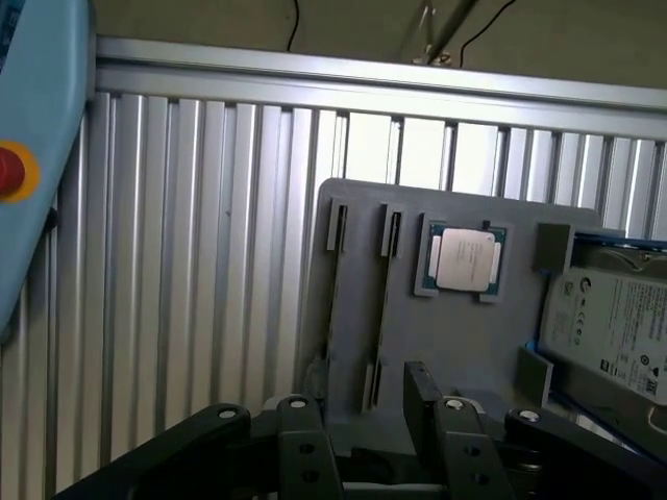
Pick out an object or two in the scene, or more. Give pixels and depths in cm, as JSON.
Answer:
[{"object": "ram", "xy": [383, 307], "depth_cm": 29.2}, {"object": "hard drive", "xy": [615, 334], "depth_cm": 22.7}, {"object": "CPU", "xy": [464, 259], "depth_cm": 28.3}, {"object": "gray tray", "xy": [460, 360], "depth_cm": 30.3}]

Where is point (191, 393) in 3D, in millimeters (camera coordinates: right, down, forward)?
(-106, 104, 306)

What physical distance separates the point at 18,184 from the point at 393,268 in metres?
0.242

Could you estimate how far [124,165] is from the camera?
29.1cm

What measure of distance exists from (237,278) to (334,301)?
0.241 feet

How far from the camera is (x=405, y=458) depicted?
276 mm

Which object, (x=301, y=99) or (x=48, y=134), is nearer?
(x=48, y=134)

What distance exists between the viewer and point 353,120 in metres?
0.295

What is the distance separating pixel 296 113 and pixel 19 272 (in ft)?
0.687

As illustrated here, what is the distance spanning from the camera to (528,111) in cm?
30.0

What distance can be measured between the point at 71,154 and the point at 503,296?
32.7 cm

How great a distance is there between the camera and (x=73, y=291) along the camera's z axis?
0.971 ft

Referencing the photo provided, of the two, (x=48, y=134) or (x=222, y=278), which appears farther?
(x=222, y=278)

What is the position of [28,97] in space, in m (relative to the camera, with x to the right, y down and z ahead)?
(-0.181, -0.094, 0.242)

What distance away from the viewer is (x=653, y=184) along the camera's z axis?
0.310 metres

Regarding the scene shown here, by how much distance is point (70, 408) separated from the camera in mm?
302

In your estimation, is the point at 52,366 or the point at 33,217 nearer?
the point at 33,217

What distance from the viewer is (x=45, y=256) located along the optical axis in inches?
11.55
